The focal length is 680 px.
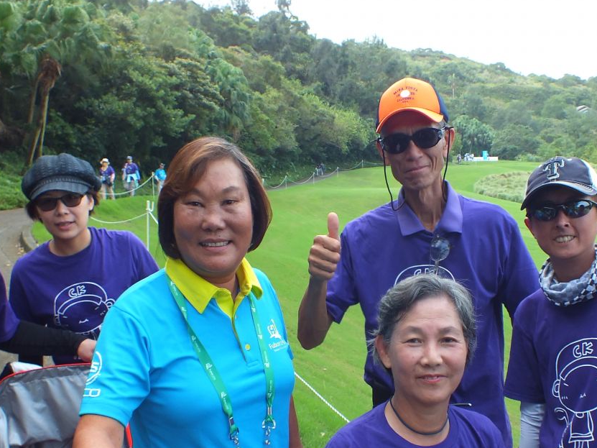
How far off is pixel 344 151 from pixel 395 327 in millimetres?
54151

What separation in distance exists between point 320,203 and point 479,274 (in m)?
28.5

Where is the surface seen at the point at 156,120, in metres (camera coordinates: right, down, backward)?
(-7.00, -5.10, -36.25)

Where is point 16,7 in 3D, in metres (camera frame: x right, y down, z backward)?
(-10.58, -8.13, -28.57)

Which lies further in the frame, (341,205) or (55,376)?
(341,205)

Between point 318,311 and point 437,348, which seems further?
point 318,311

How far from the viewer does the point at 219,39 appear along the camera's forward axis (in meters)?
71.0

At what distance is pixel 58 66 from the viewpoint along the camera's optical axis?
2904cm

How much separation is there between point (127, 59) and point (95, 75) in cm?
205

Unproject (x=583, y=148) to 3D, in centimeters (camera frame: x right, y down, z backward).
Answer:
(3022, -803, -7025)

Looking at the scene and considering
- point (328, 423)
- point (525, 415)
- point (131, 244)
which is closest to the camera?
point (525, 415)

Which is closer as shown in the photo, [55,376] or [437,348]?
[437,348]

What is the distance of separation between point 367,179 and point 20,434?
1890 inches

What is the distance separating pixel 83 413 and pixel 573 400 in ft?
5.36

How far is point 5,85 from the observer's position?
31.1m

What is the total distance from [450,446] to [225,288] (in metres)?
0.89

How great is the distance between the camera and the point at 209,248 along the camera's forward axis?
86.3 inches

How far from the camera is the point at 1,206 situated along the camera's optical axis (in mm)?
22341

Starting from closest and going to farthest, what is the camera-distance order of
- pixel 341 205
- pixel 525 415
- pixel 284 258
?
pixel 525 415, pixel 284 258, pixel 341 205

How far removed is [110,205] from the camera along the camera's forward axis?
69.0 feet

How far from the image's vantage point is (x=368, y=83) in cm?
6833

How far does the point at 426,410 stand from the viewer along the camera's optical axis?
6.56 ft

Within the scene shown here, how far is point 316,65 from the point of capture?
66955 millimetres
